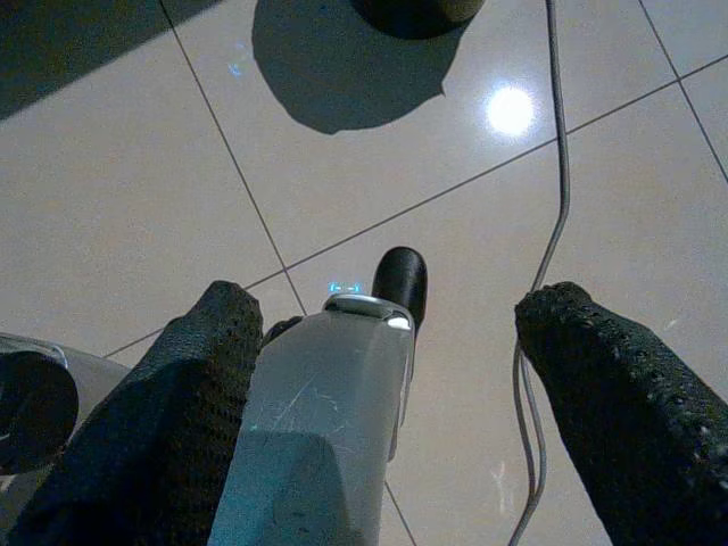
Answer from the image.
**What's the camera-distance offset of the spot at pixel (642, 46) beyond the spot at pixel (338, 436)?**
47.3 centimetres

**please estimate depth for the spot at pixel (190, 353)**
7.2 centimetres

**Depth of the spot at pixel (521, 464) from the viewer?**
60.8 centimetres

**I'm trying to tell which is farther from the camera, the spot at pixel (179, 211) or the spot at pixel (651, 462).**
the spot at pixel (179, 211)

